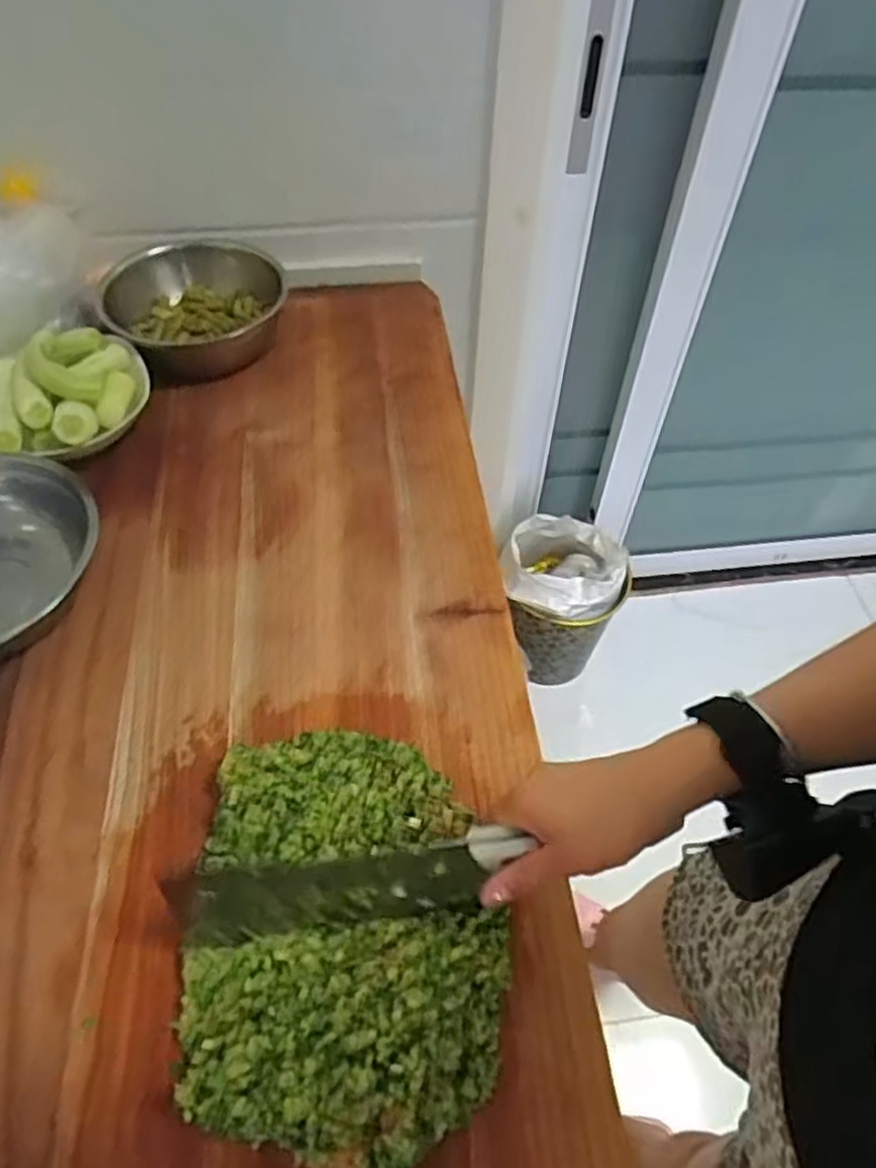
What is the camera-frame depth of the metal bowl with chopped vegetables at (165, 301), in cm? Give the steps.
Edge pixels: (98, 298), (287, 298)
Physical size parallel to the image plane: about 21.2 cm
Apparent size = 287 - 98 = 189 px
Focal length: about 740 px
Depth = focal length * physical size / apparent size = 740 * 21.2 / 189 = 83.0 cm
